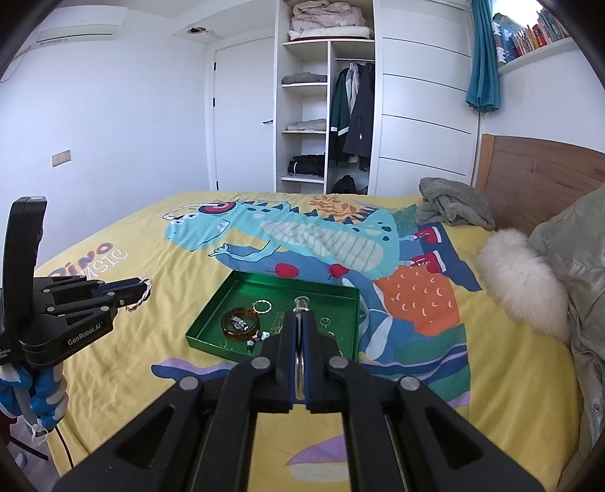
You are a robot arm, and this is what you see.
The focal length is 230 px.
the spot at pixel (x=164, y=206) range from camera - 1166 millimeters
the spot at pixel (x=297, y=410) range from camera - 293 millimeters
the spot at pixel (x=329, y=149) range from camera - 1545 millimeters
the spot at pixel (x=320, y=439) range from camera - 246 millimeters
the spot at pixel (x=439, y=231) range from camera - 671 millimeters
the spot at pixel (x=171, y=113) range from camera - 1756 millimeters
the spot at pixel (x=320, y=439) / the spot at pixel (x=171, y=113) distance - 2615 millimeters
depth at the spot at pixel (x=442, y=137) - 1161 millimeters
